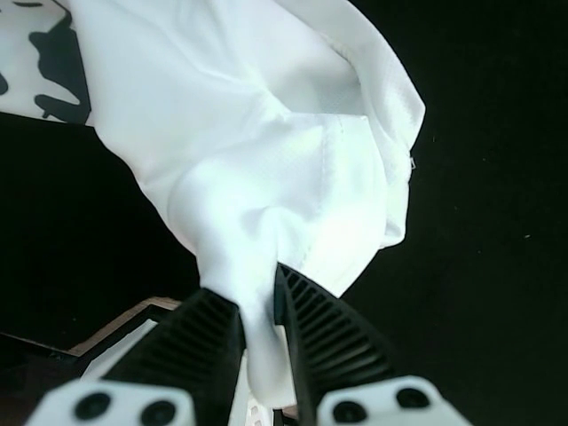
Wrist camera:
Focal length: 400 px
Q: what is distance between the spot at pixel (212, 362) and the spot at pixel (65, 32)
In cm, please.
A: Approximately 15.7 cm.
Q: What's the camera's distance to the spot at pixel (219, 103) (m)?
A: Approximately 0.155 m.
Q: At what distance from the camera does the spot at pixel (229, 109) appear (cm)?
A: Approximately 15.5 cm.
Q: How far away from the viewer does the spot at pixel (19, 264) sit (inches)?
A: Approximately 8.3 in.
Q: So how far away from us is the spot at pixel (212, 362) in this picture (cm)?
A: Approximately 9.1 cm.
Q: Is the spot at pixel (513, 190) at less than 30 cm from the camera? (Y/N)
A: Y.
